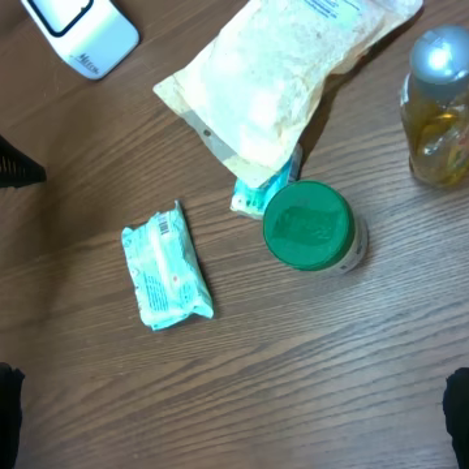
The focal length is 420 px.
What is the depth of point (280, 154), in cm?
37.8
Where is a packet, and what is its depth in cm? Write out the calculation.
Location: (162, 262)
Endpoints: (132, 280), (196, 258)
Size in pixels = √((196 − 132)² + (280 − 258)²) = 68 px
Real size ≈ 7.0 cm
Distance from the camera = focal length × real size / size in pixels = 420 × 7.0 / 68 = 43.2 cm
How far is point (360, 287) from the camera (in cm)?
36.3
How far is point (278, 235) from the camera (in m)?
0.314
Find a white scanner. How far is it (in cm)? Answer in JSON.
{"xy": [93, 37], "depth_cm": 48.7}
